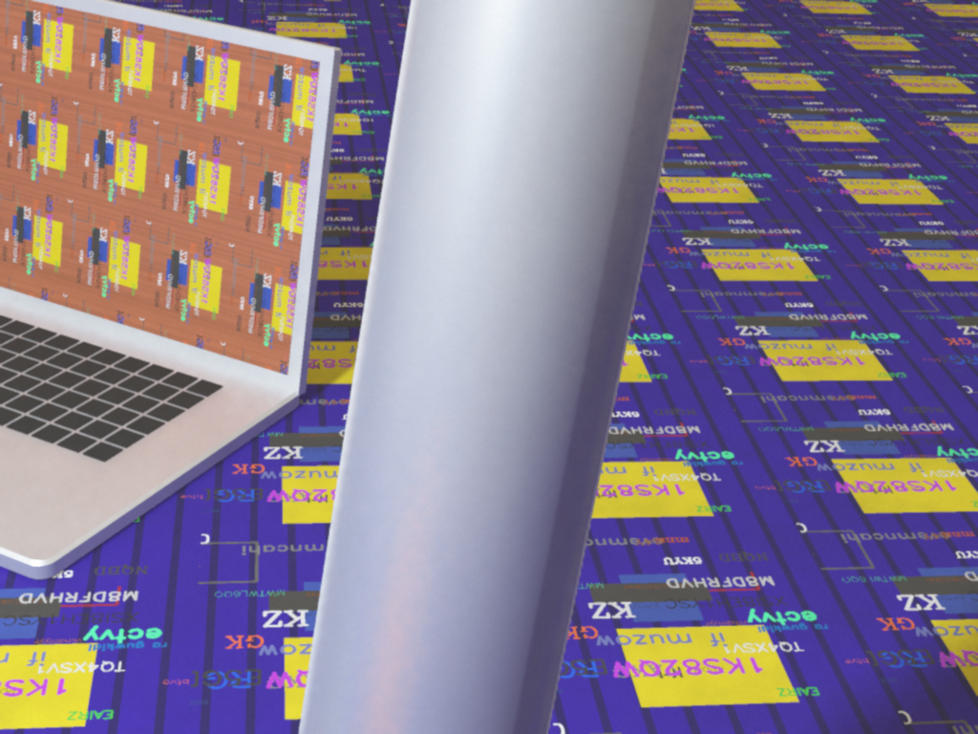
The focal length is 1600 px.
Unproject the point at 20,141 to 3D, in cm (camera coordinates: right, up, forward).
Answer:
(-30.8, 14.8, 104.8)

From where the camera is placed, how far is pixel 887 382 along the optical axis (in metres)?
1.075

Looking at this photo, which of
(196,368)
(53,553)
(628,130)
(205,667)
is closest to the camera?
(628,130)

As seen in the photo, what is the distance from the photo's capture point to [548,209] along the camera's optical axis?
368 millimetres

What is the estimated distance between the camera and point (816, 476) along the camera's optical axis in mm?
956

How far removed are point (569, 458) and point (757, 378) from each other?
0.695 metres

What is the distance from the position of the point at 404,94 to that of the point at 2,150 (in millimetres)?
742

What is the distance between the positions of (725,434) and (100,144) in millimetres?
436

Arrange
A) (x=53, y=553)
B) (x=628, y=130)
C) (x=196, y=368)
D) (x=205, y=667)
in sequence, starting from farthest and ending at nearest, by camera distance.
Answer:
(x=196, y=368), (x=53, y=553), (x=205, y=667), (x=628, y=130)

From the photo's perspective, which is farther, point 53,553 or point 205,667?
point 53,553

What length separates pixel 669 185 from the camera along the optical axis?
4.589 feet

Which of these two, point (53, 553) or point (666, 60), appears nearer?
point (666, 60)

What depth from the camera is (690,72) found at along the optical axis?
5.658ft

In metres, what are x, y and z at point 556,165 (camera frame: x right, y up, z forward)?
(0.015, 0.046, 0.365)

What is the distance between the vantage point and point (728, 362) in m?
1.089

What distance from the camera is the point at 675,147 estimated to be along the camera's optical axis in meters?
1.493

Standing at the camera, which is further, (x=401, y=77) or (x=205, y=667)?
(x=205, y=667)

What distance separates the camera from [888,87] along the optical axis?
67.50 inches

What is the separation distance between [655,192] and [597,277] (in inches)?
1.26

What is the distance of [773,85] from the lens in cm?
169.6

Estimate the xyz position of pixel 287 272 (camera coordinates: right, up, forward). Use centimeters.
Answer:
(-12.3, 5.7, 97.4)

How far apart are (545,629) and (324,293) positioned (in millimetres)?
765

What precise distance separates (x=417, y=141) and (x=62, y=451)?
58.7 centimetres
